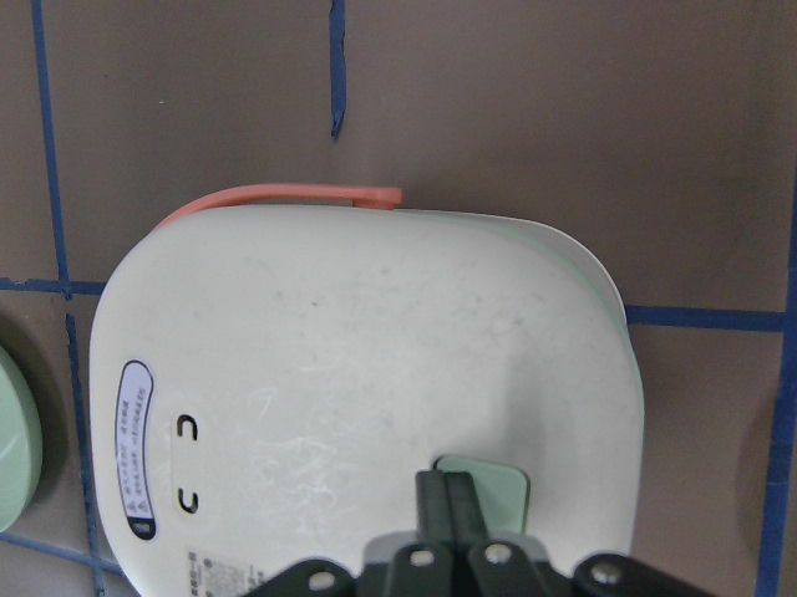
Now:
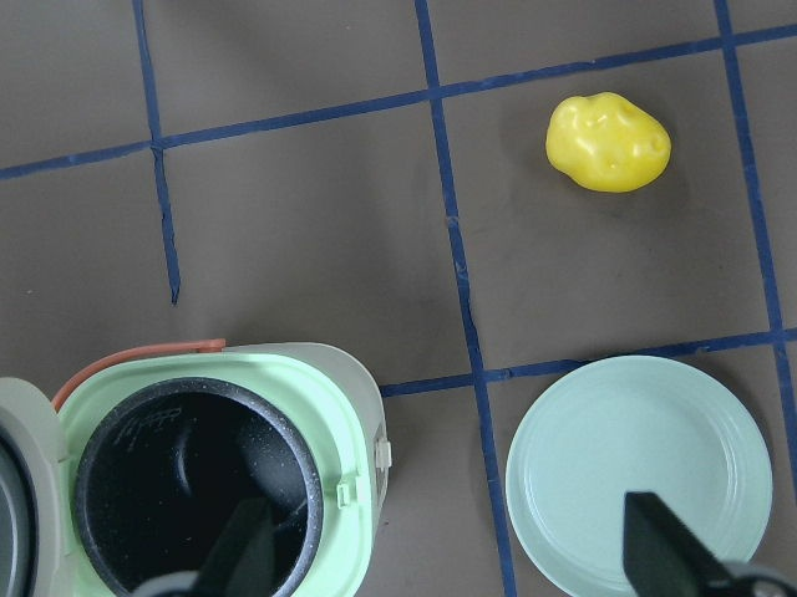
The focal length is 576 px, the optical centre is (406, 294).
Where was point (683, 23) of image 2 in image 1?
out of view
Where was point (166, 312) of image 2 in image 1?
[321, 146]
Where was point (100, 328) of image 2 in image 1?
[240, 162]
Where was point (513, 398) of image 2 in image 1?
out of view
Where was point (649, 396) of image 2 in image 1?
out of view
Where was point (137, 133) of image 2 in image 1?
out of view
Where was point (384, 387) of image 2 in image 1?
[627, 307]
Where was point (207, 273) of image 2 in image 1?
[383, 97]
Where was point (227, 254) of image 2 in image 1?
[415, 70]
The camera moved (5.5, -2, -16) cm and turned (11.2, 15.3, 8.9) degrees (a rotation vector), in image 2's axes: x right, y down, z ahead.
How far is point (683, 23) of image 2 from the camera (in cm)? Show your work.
In image 1: out of view, so can't triangulate
Depth: about 46.4 cm
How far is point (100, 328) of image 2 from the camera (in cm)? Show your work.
In image 1: (240, 162)
Lens distortion: small
With the camera's turn undone = (240, 162) rotated by (-11.2, -15.3, -8.9) degrees = (49, 310)
Parallax in x = 49 - 100 = -51 px
Pixels from centre = 49 - 406 = -357 px
Depth = (focal length * move right - pixels from centre * move ahead) / parallax = (576 * 5.5 - (-357) * (-16)) / (-51) = (3168 - 5712) / (-51) = -2544 / (-51) = 49.9 cm
